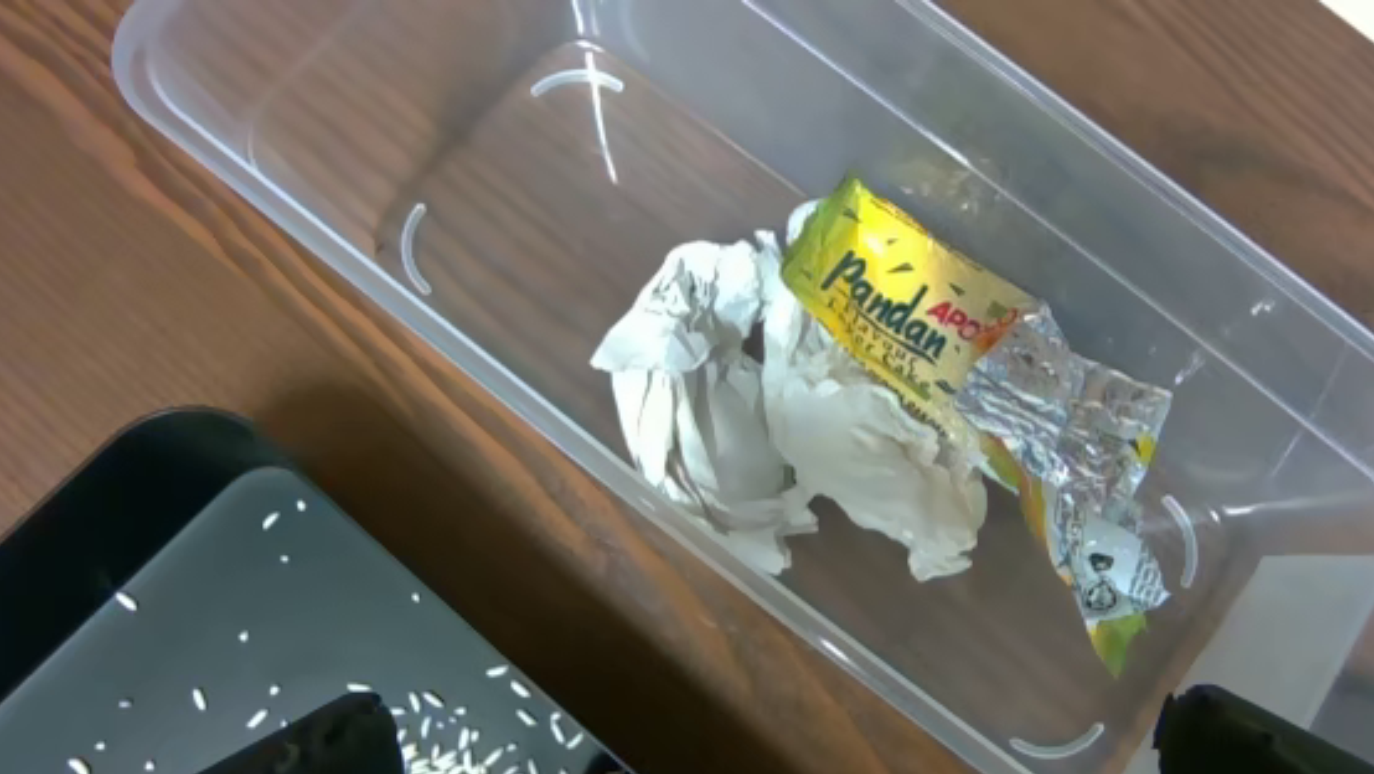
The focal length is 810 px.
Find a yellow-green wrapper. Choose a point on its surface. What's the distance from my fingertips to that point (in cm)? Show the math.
Where the fingertips would meet: at (767, 734), depth ≈ 9.5 cm
Yellow-green wrapper: at (941, 323), depth ≈ 23.8 cm
Ahead = object depth - fingertip depth = 23.8 - 9.5 = 14.3 cm
Right of the fingertips ≈ 5.0 cm
Down from the fingertips ≈ -7.1 cm
Straight-line distance = sqrt(ahead^2 + right^2 + down^2) = sqrt(14.3^2 + 5.0^2 + (-7.1)^2) = 16.7 cm
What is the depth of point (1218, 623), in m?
0.266
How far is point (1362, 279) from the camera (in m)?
0.304
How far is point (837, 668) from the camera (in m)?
0.255
